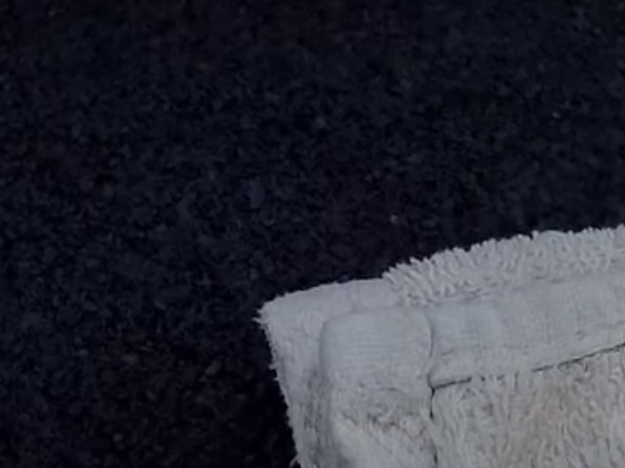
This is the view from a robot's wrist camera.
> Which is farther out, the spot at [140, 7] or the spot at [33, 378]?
the spot at [140, 7]
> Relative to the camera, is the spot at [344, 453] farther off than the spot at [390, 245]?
no
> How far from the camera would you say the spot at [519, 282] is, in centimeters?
14.0 centimeters
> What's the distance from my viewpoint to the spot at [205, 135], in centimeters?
17.0 centimeters
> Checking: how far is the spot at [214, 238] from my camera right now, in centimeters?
16.2 centimeters
